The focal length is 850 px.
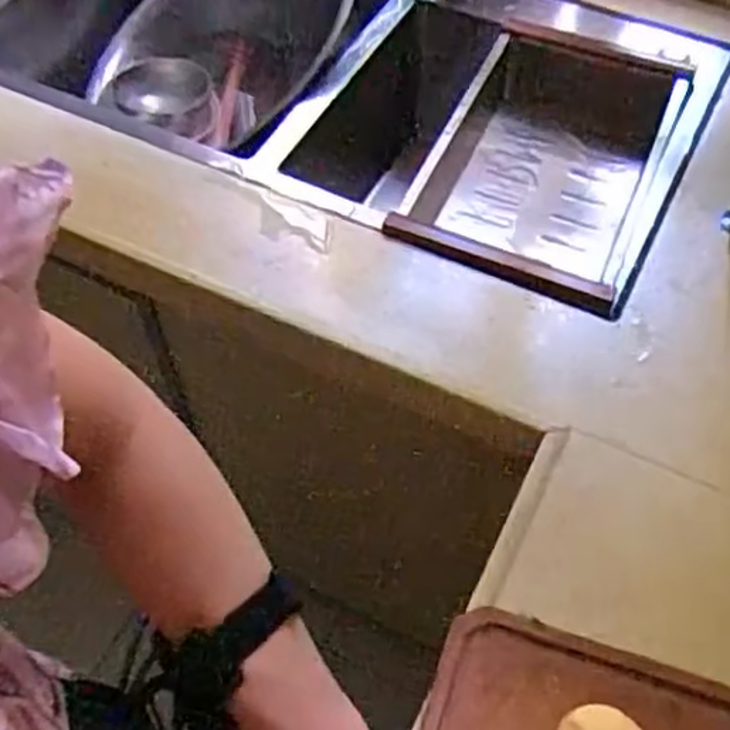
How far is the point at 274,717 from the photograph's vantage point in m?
0.410

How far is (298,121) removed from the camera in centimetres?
83.5

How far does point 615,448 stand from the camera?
2.041 ft

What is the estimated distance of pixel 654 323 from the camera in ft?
2.248

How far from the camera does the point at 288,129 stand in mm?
820

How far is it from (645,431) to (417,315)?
0.199m

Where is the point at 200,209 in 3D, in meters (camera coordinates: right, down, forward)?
(-0.144, -0.136, 0.762)

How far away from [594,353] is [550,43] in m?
0.419

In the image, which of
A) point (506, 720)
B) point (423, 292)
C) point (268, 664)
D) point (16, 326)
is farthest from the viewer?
point (423, 292)

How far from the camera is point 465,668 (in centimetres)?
50.1

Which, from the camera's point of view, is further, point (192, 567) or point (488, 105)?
point (488, 105)

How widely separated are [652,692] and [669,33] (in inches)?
27.07

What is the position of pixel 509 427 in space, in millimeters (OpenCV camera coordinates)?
(109, 47, 632)

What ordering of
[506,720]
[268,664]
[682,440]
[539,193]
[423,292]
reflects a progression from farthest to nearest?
[539,193]
[423,292]
[682,440]
[506,720]
[268,664]

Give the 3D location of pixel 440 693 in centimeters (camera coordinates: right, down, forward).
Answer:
(4.5, 19.7, 49.6)

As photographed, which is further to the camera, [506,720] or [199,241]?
[199,241]

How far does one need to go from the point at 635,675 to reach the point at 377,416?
267mm

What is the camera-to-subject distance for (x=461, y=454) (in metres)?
0.636

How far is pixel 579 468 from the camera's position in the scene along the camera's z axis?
0.612 meters

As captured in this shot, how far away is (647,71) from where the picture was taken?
0.887m

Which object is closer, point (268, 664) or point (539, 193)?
point (268, 664)

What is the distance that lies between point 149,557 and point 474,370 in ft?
1.043

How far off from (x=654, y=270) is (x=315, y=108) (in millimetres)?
357
